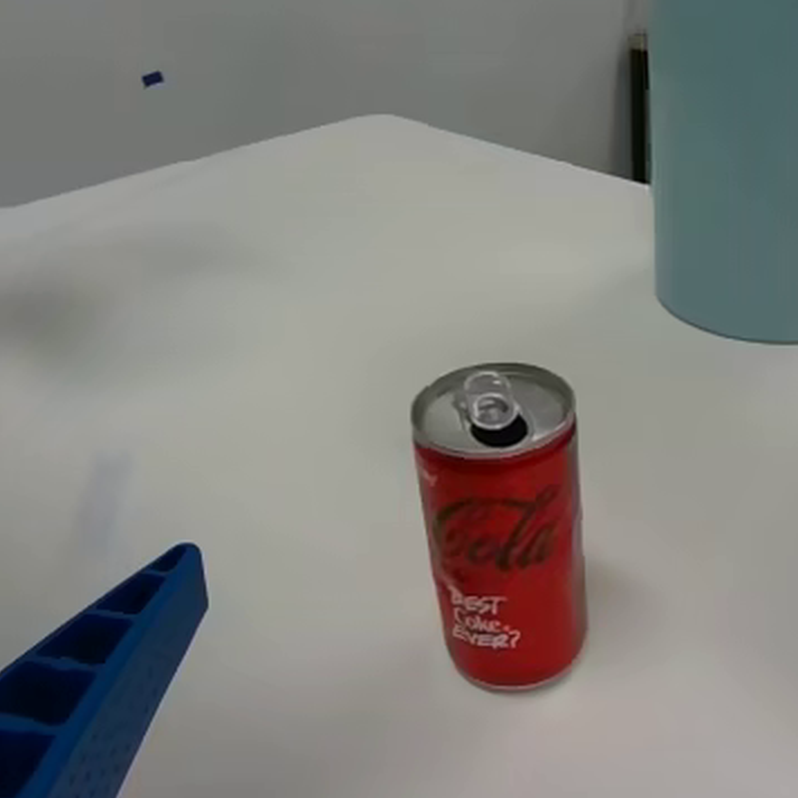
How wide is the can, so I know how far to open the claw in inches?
2.0in

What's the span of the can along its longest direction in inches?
4.3in

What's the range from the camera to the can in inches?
10.4in

